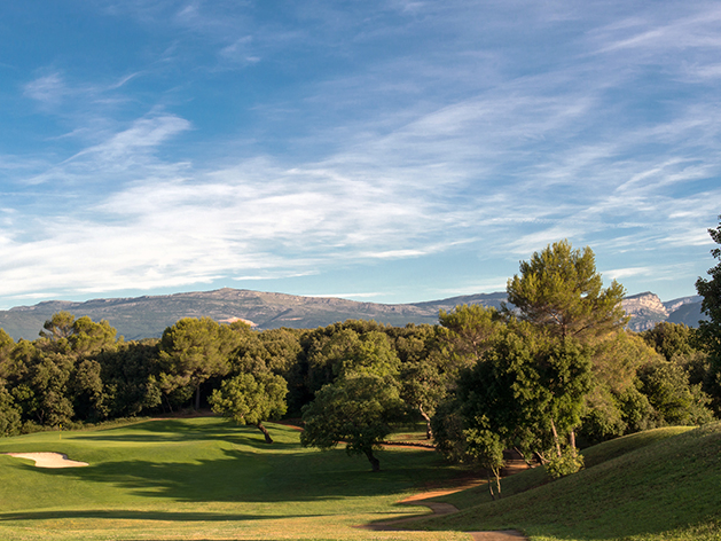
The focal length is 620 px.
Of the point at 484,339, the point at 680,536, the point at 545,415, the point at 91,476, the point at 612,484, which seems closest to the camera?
the point at 680,536

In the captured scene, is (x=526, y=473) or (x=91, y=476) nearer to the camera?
(x=526, y=473)

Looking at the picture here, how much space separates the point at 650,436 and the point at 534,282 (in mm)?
12002

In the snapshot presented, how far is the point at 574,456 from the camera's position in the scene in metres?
34.6

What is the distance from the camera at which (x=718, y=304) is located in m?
15.8

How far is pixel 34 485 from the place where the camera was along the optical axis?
44.9 meters

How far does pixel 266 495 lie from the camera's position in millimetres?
44983

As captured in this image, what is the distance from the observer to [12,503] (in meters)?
41.0

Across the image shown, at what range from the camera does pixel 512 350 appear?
35822 millimetres

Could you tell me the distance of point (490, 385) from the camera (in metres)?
36.9

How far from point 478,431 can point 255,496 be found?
719 inches

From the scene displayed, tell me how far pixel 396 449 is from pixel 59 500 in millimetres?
31800

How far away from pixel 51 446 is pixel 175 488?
16.7 meters

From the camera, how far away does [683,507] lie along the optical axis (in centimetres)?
2215

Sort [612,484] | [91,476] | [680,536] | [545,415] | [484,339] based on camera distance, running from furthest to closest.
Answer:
[484,339] > [91,476] > [545,415] > [612,484] > [680,536]

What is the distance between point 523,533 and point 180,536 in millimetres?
13254

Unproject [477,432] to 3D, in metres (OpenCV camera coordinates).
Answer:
(6.75, 9.43, 36.15)

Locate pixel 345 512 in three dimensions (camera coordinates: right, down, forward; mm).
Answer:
(-921, 14527, 37003)

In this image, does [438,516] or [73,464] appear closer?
[438,516]

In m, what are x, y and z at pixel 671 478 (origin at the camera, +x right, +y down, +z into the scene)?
(12.47, 8.38, 25.33)

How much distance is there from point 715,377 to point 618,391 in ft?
98.0

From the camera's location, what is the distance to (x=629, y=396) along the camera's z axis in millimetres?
46368
